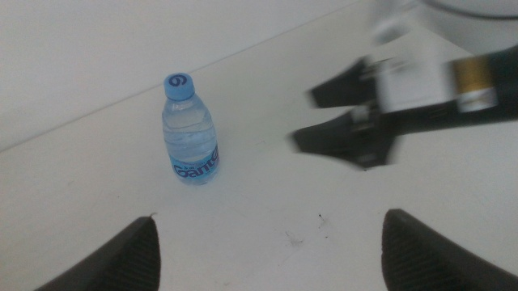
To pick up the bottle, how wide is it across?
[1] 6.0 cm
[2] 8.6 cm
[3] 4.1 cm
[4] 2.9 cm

1

